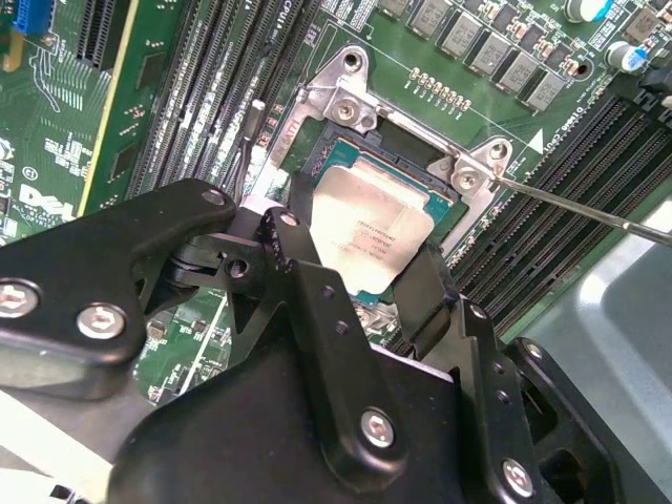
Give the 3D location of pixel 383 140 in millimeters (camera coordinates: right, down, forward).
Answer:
(16, -36, 138)

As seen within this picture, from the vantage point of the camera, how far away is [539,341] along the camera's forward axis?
0.172m

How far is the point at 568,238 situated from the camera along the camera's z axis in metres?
0.155

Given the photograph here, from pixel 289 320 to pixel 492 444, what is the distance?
0.044 metres

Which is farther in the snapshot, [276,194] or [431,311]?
[276,194]

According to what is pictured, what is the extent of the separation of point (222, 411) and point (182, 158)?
10.5cm

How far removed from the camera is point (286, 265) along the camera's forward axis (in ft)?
0.307

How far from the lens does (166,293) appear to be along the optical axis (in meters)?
0.102

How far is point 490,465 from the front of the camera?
0.221ft

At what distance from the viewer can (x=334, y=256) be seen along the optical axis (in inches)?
5.78

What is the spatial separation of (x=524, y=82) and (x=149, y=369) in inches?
7.82

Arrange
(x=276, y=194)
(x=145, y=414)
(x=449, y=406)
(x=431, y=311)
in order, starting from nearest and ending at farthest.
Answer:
(x=145, y=414)
(x=449, y=406)
(x=431, y=311)
(x=276, y=194)

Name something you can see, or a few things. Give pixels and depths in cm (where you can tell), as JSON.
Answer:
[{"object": "thin lever wire", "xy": [588, 210]}, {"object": "cpu", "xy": [362, 236], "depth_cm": 14.4}]

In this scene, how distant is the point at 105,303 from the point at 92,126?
0.333ft

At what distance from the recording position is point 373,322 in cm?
17.5

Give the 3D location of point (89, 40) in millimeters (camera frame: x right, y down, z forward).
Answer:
(-69, -59, 116)

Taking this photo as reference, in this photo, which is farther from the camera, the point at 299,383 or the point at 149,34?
the point at 149,34

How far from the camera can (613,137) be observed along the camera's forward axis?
13.3 centimetres
